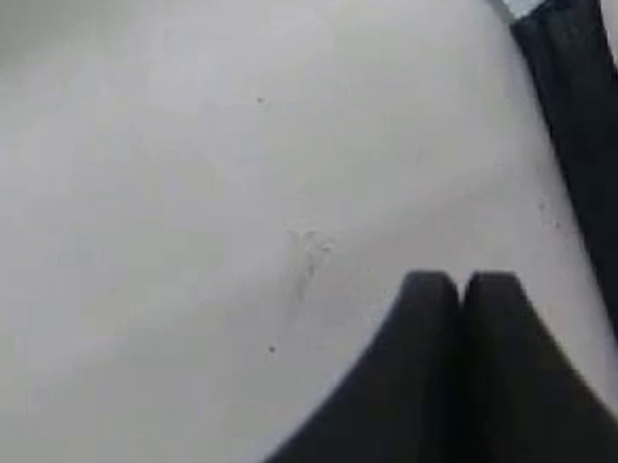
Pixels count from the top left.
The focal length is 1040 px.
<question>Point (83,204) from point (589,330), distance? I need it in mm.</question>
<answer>Roughly 121 mm in a straight line.</answer>
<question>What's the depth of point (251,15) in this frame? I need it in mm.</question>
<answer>Somewhere near 239 mm.</answer>
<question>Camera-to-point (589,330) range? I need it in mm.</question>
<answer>About 245 mm from the camera.</answer>
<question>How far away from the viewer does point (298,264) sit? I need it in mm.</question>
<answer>249 mm or so.</answer>
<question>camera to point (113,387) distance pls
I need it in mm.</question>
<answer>Its depth is about 258 mm.</answer>
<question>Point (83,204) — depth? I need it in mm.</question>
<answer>Roughly 251 mm.</answer>
